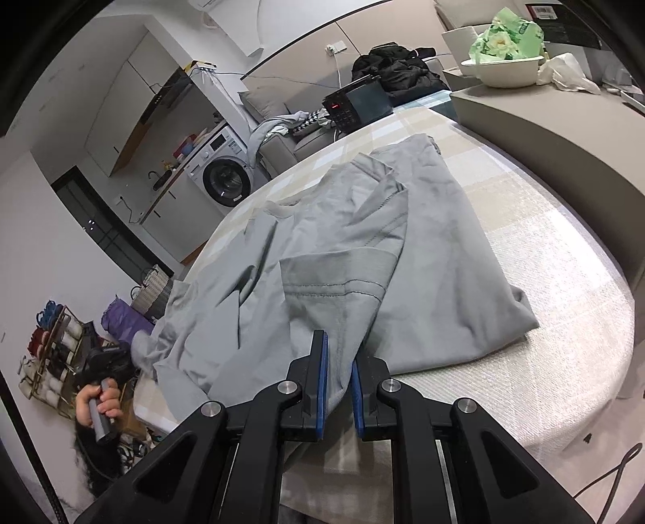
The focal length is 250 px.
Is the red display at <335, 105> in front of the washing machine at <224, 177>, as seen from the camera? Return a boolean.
true
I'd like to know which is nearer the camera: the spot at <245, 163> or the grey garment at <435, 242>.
the grey garment at <435, 242>
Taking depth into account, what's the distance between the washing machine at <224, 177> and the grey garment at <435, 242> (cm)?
218.7cm
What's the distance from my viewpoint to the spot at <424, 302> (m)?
0.147m
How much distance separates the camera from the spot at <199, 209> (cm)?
220.1cm
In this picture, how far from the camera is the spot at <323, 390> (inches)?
3.2in
